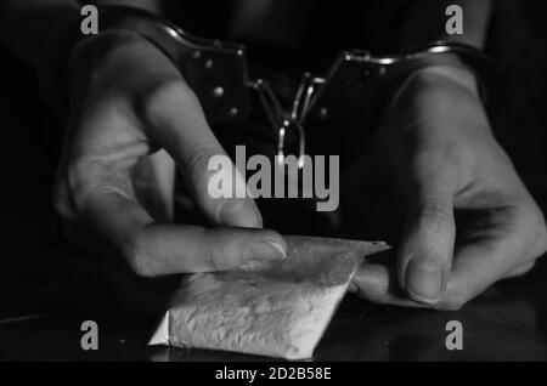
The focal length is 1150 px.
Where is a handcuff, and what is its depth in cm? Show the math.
Pixel: (313, 90)
Endpoints: (57, 57), (484, 94)
Apparent span = √((484 − 57)² + (94 − 57)²) = 429 px
True span ≈ 21.9 cm
Distance = focal length × true span ÷ apparent span = 1150 × 21.9 ÷ 429 = 58.7 cm
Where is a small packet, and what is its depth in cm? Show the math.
Pixel: (266, 300)
Endpoints: (150, 341), (385, 247)
Apparent span = √((385 − 150)² + (341 − 247)²) = 253 px
True span ≈ 10.1 cm
Distance = focal length × true span ÷ apparent span = 1150 × 10.1 ÷ 253 = 45.9 cm
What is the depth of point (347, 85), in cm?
59.9
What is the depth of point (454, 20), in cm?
65.3
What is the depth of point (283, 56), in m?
0.656
